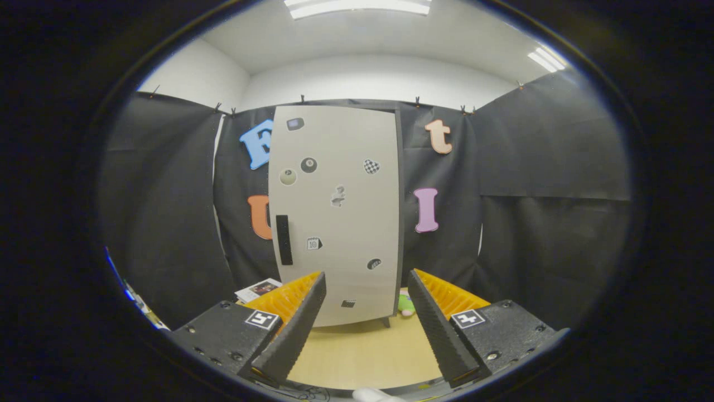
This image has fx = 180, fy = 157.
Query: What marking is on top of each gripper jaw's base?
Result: Each has a black-and-white square marker, like a fiducial tag.
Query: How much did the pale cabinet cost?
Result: I can't tell the cabinet's price from a photo.
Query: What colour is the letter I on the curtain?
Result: The letter I is light purple.
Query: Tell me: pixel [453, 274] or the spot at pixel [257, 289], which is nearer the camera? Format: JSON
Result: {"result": "spot at pixel [257, 289]"}
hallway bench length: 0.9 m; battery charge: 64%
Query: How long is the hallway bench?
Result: 0.9 m
